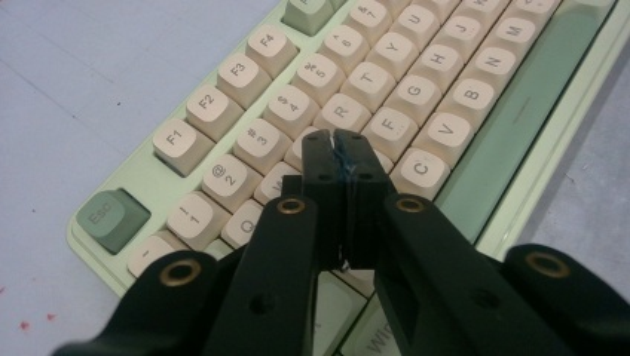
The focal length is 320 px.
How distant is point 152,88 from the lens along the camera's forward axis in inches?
7.50

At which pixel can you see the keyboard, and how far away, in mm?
[476, 95], 122 mm

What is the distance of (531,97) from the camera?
0.394ft

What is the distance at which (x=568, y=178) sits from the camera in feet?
0.44

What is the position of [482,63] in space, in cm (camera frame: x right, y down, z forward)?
(6.7, -4.6, 12.8)

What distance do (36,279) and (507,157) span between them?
20.9 cm

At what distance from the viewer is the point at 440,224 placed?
0.231 feet

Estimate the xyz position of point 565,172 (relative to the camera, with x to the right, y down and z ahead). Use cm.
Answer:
(10.6, -0.2, 13.5)

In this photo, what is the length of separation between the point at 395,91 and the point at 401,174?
0.119 feet

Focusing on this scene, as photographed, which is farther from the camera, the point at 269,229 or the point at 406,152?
the point at 406,152

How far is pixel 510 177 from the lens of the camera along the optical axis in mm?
114

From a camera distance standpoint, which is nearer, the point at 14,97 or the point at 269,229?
the point at 269,229

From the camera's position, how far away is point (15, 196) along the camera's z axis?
17.2 cm

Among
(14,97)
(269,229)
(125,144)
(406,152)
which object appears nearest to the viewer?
(269,229)

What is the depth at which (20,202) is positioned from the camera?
170mm

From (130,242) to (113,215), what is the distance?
0.038ft

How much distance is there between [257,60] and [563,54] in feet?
0.41

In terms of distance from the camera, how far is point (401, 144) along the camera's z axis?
0.12 metres
